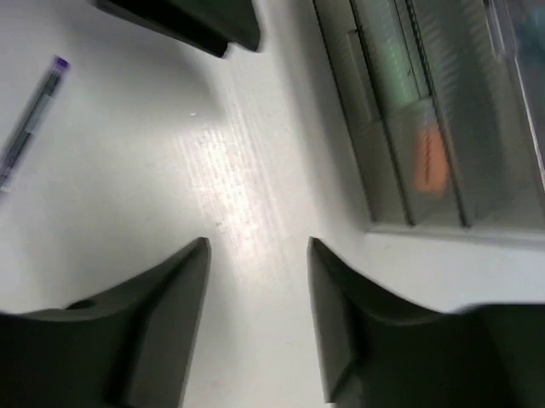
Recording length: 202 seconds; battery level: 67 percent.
<question>In terms of distance from the camera, does pixel [192, 84] exceed the spot @ [431, 158]? (Y/N)</question>
<answer>Y</answer>
<question>How far into the scene is pixel [389, 45], counting from the camera?</question>
<answer>23.3 centimetres from the camera.</answer>
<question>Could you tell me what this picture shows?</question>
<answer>A dark two-fingered gripper is open above a shiny white surface, with a purple-tipped pen on the left and a compartmented container holding an orange item on the right.</answer>
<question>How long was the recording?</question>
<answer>The recording was 202 seconds long.</answer>
<question>Work out how far the thin pen @ [30, 120] is from the camera's viewpoint.</question>
<answer>Roughly 23.4 centimetres from the viewpoint.</answer>
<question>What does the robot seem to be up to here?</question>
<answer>Possibly moving objects on a table</answer>
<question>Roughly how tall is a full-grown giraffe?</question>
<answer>About 4.5 to 5.5 metres</answer>
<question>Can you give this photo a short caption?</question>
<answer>Open gripper over a white tabletop</answer>
<question>the depth at pixel [360, 367]?</question>
<answer>The camera is 6.4 centimetres from pixel [360, 367].</answer>
